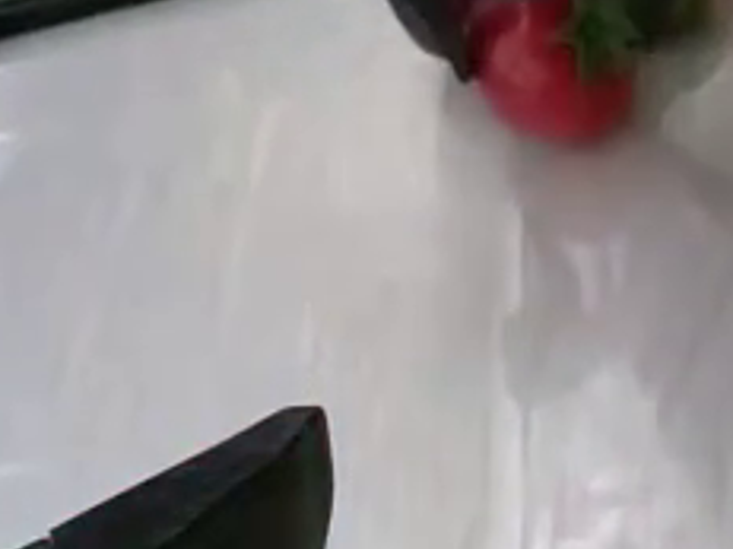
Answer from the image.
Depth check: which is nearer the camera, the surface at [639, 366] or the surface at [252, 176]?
Measured from the camera, the closer of the surface at [639, 366] and the surface at [252, 176] is the surface at [639, 366].
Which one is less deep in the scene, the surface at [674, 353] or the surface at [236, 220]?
Of the two, the surface at [674, 353] and the surface at [236, 220], the one nearest the camera is the surface at [674, 353].
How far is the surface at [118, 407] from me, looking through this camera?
From where the picture was taken, the surface at [118, 407] is about 42.2 centimeters away.
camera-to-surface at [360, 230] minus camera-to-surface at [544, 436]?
The additional distance from the camera to the surface at [360, 230], beyond the surface at [544, 436], is 10.0 centimeters.
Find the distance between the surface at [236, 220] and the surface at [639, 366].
As the crow flies, the surface at [236, 220] to the surface at [639, 366] is 20.4 centimeters.
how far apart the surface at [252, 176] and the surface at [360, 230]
Measured point to point, the surface at [252, 176] and the surface at [360, 230] are 7.4 centimeters apart.
